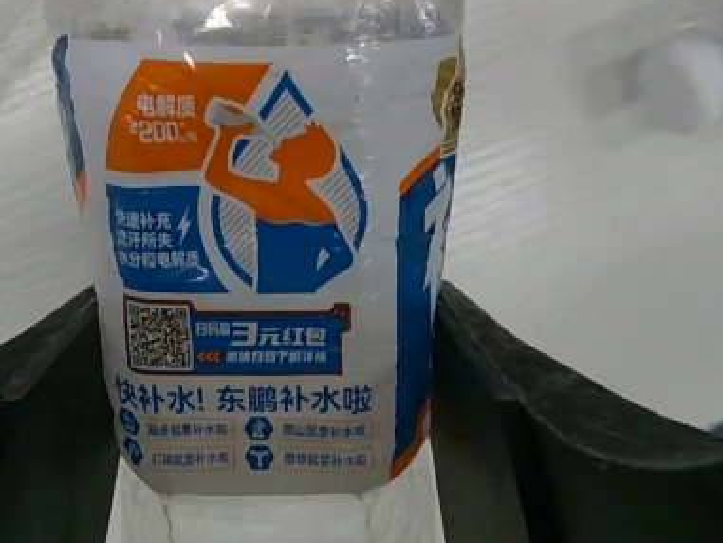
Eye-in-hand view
Operator: Checking: how far is the point at (224, 156) from my camera right now?
Robot: Approximately 9.9 centimetres
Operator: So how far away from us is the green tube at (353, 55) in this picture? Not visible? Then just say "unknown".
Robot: unknown
